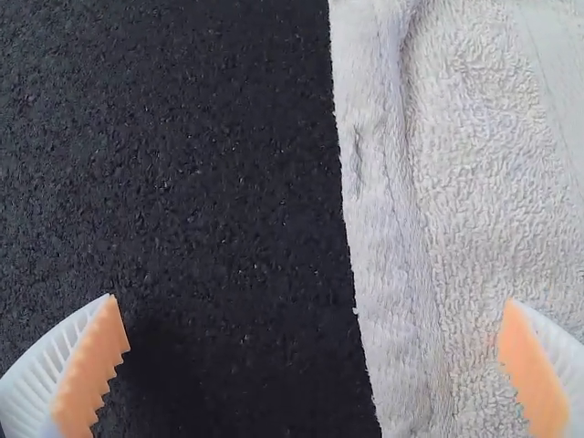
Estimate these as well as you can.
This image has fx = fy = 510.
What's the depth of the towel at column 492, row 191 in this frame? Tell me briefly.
Depth: 11.8 cm.
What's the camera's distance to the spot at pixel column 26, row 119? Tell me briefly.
12.1 cm, roughly.
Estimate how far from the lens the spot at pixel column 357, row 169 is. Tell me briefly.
Maybe 11.9 cm.
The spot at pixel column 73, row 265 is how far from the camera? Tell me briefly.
About 11.2 cm.
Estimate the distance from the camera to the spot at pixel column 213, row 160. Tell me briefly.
11.9 cm, roughly.
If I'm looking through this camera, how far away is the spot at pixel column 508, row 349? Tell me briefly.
10.6 cm from the camera.
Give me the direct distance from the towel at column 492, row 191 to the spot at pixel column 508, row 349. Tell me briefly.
Looks like 3.9 cm.
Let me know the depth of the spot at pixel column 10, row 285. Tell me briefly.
Estimated at 11.0 cm.
